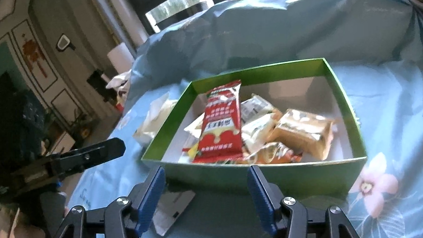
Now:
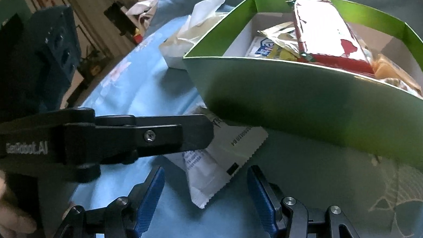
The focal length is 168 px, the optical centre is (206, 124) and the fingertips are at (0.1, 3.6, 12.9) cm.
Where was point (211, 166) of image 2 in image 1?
[164, 214]
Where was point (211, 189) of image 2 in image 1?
[166, 226]
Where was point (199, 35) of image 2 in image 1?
[155, 130]
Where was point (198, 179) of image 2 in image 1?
[158, 221]
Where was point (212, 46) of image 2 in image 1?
[160, 145]
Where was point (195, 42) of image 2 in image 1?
[152, 137]
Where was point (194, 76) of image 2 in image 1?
[150, 167]
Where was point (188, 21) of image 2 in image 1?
[148, 115]
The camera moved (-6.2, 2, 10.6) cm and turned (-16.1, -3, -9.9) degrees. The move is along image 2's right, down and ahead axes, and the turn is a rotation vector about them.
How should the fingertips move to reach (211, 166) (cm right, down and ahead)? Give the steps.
Same point in image 1: (164, 214)
Lens distortion: too large to triangulate
Estimated depth ≈ 11.4 cm
Right of the camera = (x − centre x) × depth ÷ focal length = (211 − 206) × 11.4 ÷ 168 = 0.3 cm
Down from the camera = (y − centre y) × depth ÷ focal length = (166 − 124) × 11.4 ÷ 168 = 2.9 cm
Offset = (right, down, depth) − fingertips = (0.3, 2.9, 11.4) − (0.1, 3.6, 12.9) = (0.2, -0.7, -1.5) cm
Between the fingers? maybe
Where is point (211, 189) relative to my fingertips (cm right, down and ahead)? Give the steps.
Same point in image 1: (166, 226)
Lens distortion: too large to triangulate
Estimated depth ≈ 11.1 cm
Right of the camera ≈ 0.3 cm
Down from the camera ≈ 4.5 cm
Offset = (right, down, depth) − fingertips = (0.3, 4.5, 11.1) − (0.1, 3.6, 12.9) = (0.2, 0.9, -1.8) cm
Between the fingers? yes
